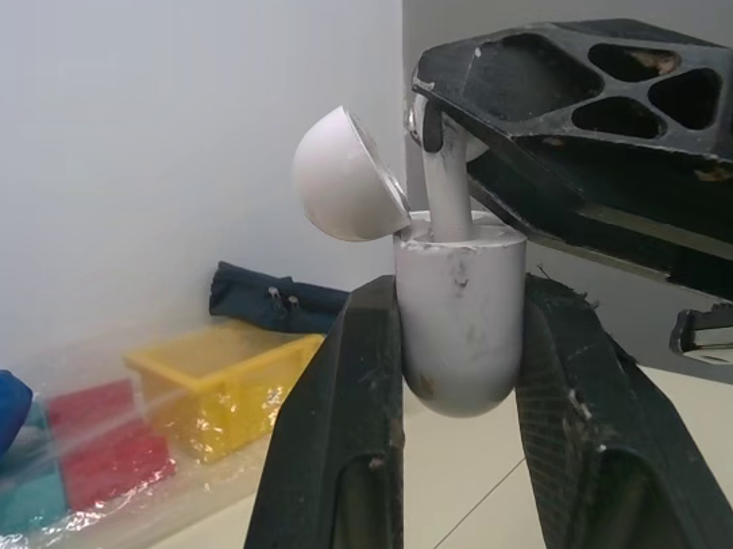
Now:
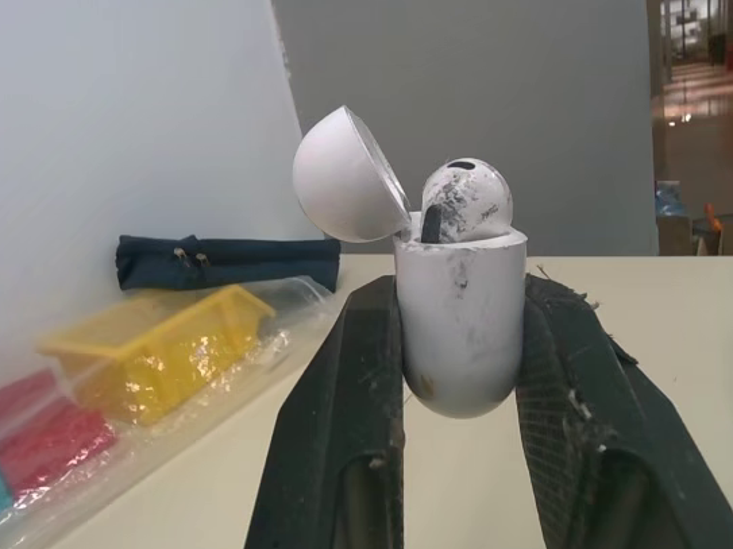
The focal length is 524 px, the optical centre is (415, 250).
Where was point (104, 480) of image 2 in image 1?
[156, 520]
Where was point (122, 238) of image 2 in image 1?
[221, 264]
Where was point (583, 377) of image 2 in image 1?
on the gripper
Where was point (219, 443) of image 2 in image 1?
hidden
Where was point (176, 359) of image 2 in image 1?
[249, 403]
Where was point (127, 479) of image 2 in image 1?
[178, 525]
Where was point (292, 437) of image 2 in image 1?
on the gripper
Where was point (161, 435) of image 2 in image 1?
[219, 481]
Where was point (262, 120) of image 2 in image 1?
hidden
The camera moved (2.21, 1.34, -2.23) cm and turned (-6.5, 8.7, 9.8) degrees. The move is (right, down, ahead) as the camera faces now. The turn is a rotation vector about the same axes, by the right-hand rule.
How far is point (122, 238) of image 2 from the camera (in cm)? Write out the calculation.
Same point in image 1: (221, 264)
Lens distortion: small
With the camera's turn undone = (221, 264) rotated by (6.5, -8.7, -9.8) degrees = (125, 246)
Shift in y = 246 - 238 = 8 px, too small to triangulate
Estimated depth ~ 59.5 cm
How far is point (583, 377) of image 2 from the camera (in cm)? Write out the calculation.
Same point in image 1: it moves with the camera, so can't triangulate
Estimated depth ~ 6.5 cm
